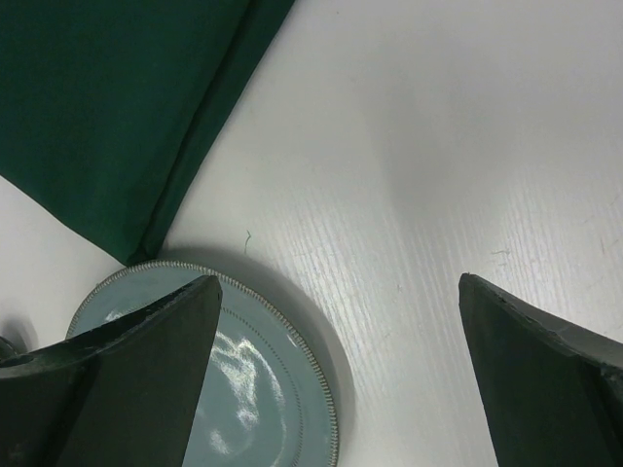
Between pixel (614,323) and pixel (238,273), how much farther out is the latter? No need to be exact. -> 71 millimeters
Does pixel (373,302) or pixel (145,343) sit farther from the camera? -> pixel (373,302)
Checking: how far is pixel (468,188) from my camera right now? No need to be exact. -> 237 millimeters
Find which of pixel (428,325) and pixel (615,348) lies farther from the camera. -> pixel (428,325)
Work out how far pixel (373,302) is from pixel (145,343). No need to be exact. -> 188 millimeters
Find the real distance, not the image one, between pixel (614,323) and pixel (238,273). No need to be exact. -> 232 millimeters
If you stretched a string from pixel (615,348) straight to pixel (468,188), how long would it be? No need to be exact. -> 169 millimeters
